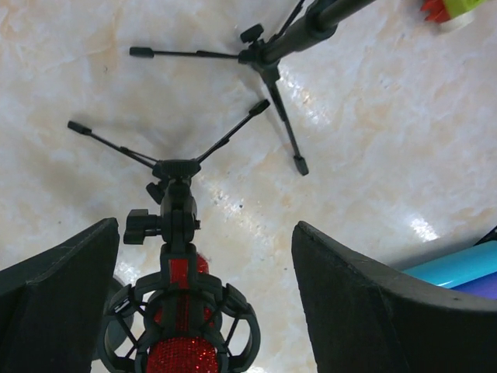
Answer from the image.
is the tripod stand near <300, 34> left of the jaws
No.
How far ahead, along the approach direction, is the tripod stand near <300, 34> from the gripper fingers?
5 inches.
